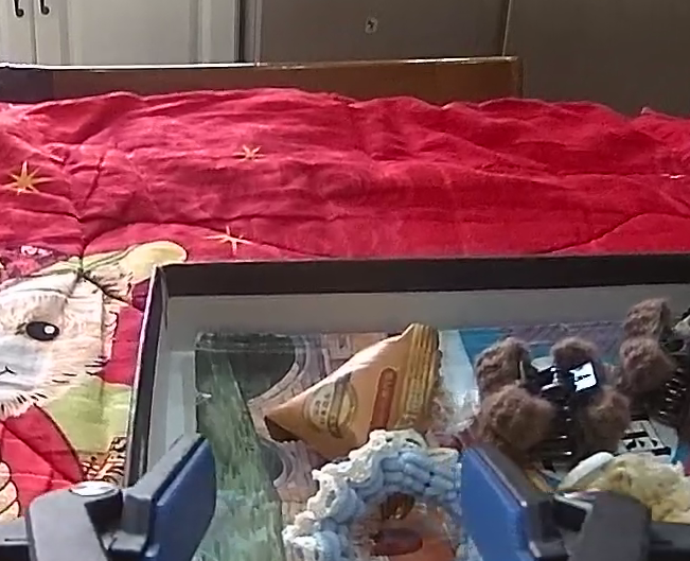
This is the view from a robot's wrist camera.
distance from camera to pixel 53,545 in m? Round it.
0.09m
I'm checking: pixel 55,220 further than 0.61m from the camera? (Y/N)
N
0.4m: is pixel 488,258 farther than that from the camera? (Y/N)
N
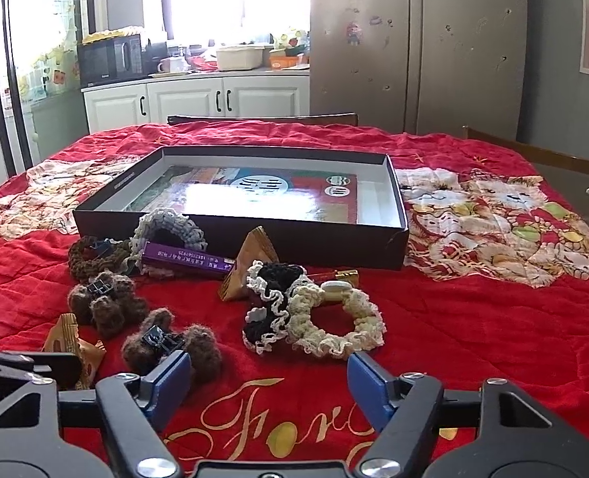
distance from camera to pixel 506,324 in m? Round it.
0.26m
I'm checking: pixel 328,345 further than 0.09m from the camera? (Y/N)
Y
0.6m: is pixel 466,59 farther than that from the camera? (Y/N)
Y
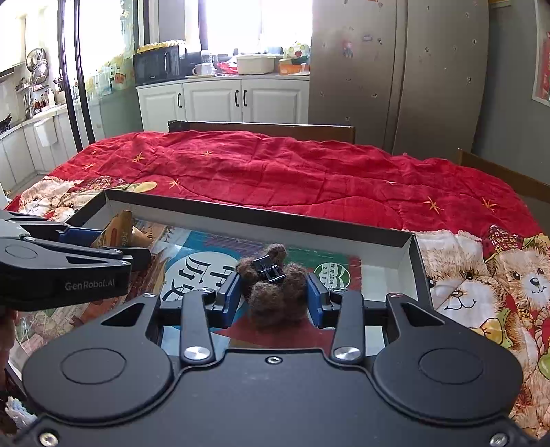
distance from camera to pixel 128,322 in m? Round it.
0.07m
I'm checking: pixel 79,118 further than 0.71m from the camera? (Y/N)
Y
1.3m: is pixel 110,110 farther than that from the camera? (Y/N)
Y
